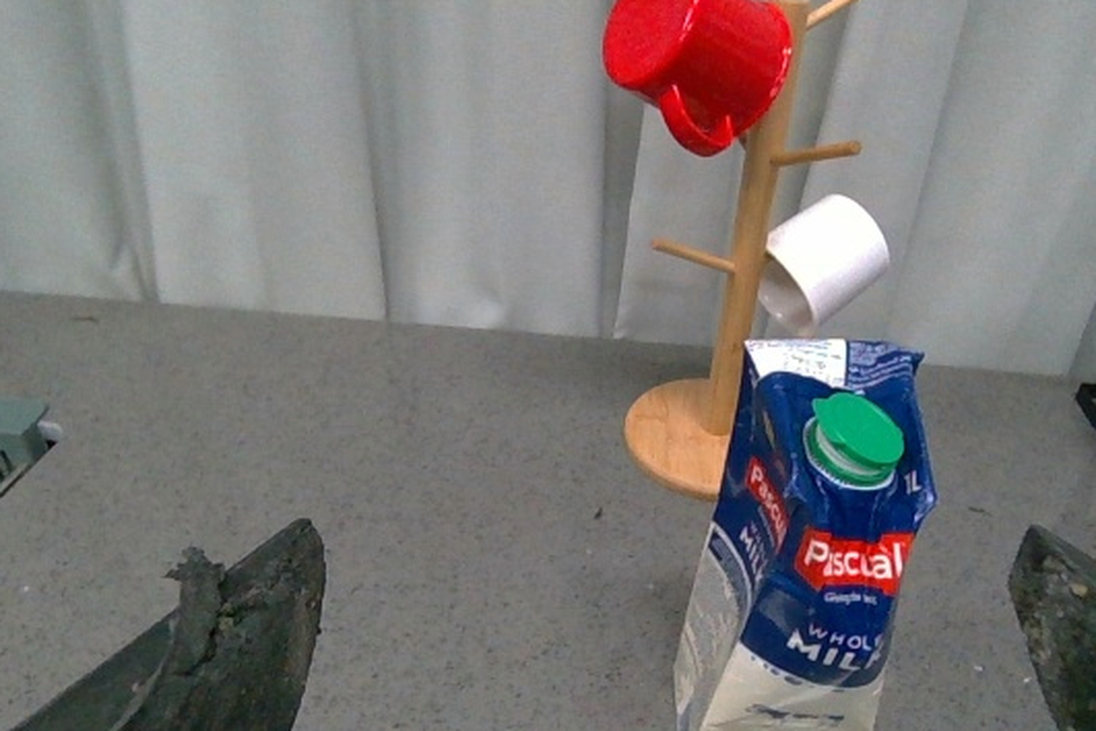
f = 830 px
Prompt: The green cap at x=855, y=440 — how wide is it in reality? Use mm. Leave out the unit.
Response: 30

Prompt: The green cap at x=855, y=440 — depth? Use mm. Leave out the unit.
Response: 270

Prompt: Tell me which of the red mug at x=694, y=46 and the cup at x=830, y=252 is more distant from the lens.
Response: cup

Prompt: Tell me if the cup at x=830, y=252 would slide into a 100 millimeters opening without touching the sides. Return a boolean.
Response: True

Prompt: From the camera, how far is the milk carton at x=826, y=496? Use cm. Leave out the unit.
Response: 27.3

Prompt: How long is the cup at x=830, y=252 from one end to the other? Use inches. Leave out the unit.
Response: 3.5

